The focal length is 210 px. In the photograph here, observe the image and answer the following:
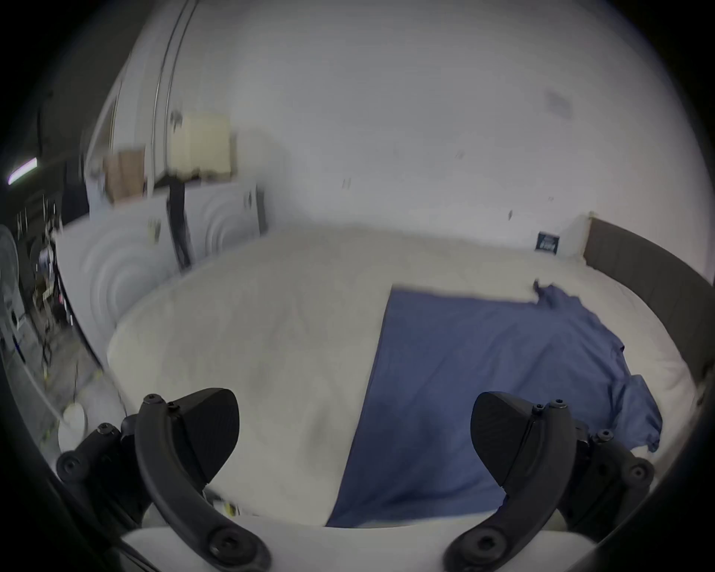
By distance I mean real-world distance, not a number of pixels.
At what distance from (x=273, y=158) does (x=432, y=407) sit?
155.2 cm

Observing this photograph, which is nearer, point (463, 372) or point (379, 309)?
point (463, 372)

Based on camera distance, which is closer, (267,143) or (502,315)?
(502,315)

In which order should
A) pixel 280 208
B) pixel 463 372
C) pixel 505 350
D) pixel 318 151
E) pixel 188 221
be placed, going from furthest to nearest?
pixel 280 208, pixel 318 151, pixel 188 221, pixel 505 350, pixel 463 372

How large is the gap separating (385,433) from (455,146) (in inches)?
49.37

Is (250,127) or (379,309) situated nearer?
(379,309)

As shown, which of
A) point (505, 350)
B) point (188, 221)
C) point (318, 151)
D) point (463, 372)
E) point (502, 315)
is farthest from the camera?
point (318, 151)

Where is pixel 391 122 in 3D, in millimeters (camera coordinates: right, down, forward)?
(183, -902, 927)

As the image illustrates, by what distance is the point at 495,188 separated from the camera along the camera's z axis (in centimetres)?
93.2

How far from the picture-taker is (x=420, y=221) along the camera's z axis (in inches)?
45.14

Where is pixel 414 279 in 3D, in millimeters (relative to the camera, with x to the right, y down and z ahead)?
(159, -20, 580)

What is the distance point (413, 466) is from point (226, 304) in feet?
1.675

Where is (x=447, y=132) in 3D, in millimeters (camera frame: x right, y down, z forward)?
(481, -827, 871)

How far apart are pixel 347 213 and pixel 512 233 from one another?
1.007 metres

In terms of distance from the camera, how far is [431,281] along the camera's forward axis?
572mm

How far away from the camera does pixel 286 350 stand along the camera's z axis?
0.351 metres

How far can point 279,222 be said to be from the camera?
1.402 meters

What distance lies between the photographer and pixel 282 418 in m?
0.240

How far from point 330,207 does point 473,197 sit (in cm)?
85.2

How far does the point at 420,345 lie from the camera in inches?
14.08

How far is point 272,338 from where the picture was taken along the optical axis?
374 millimetres

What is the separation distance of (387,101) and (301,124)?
547mm

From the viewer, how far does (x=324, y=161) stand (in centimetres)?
113.0
